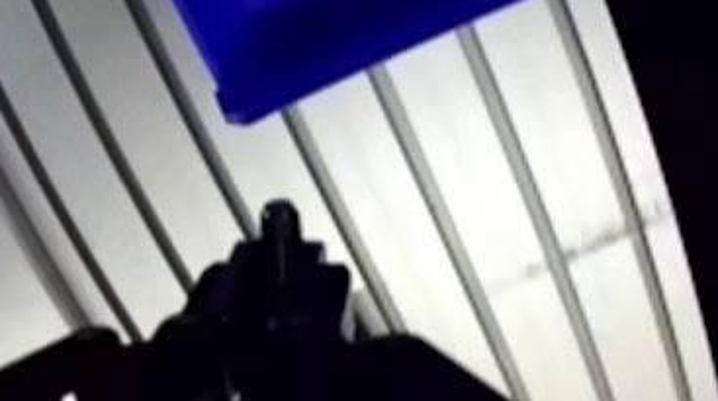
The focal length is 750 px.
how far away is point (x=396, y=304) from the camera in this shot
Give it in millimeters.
I'd estimate 429 millimeters.
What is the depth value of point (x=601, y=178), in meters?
Estimated at 0.398 meters.
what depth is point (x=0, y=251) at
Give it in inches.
Somewhere near 16.2 inches.
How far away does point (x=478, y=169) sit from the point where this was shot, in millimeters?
Approximately 398 millimeters.
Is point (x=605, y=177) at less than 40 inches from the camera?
yes
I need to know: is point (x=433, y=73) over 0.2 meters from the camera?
yes
